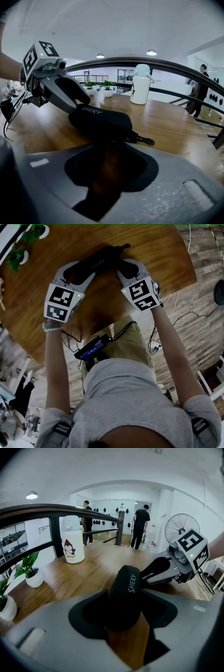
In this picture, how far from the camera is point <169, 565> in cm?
13.1 cm.
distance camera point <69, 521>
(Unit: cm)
19.3 cm.
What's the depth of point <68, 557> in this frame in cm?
24.7 cm.
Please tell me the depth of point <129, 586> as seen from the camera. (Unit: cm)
11.4 cm.
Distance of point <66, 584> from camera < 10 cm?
No.
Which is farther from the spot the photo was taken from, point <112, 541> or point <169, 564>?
Point <112, 541>.
